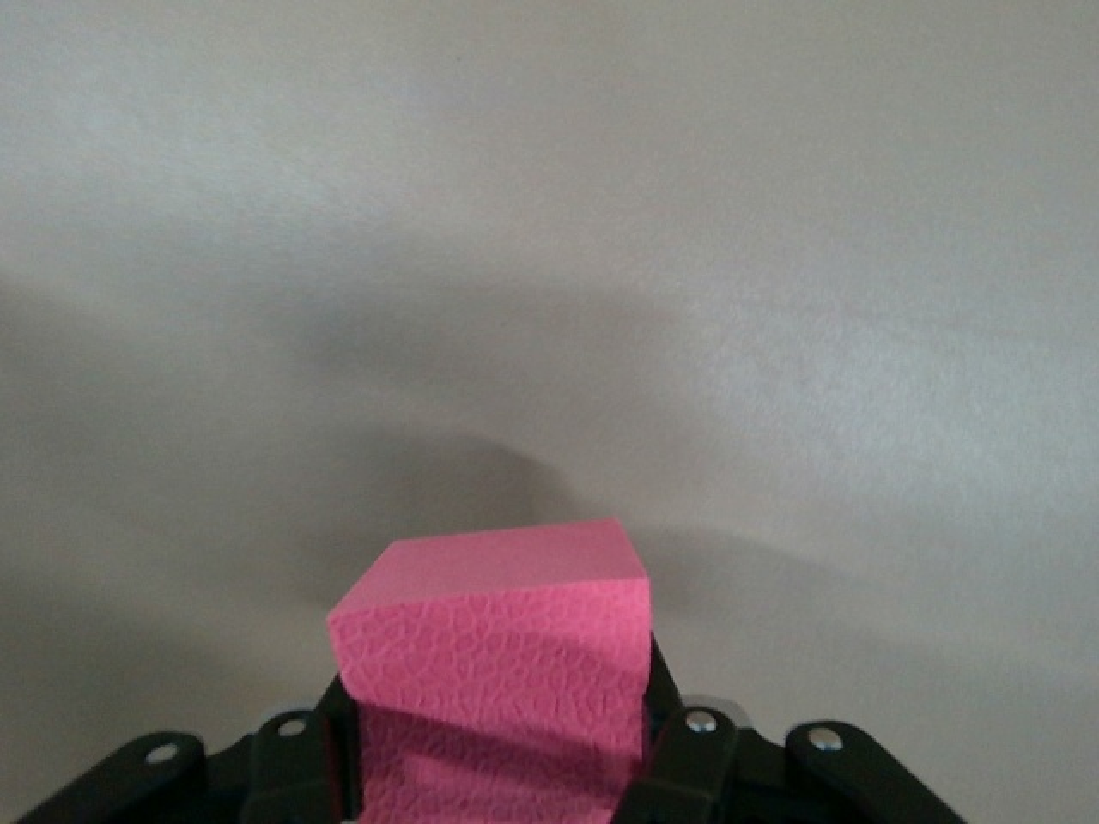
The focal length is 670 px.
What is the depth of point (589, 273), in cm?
22.6
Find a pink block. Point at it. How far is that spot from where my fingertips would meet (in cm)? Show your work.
Where the fingertips would meet: at (509, 656), depth ≈ 16.4 cm
Pink block: at (490, 648), depth ≈ 12.0 cm
Forward = object depth − fingertip depth = 12.0 − 16.4 = -4.4 cm
Right of the fingertips ≈ -0.1 cm
Down from the fingertips ≈ -1.8 cm
Distance = √(forward² + right² + down²) = √((-4.4)² + (-0.1)² + (-1.8)²) = 4.8 cm
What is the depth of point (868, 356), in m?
0.217
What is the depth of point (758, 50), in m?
0.212
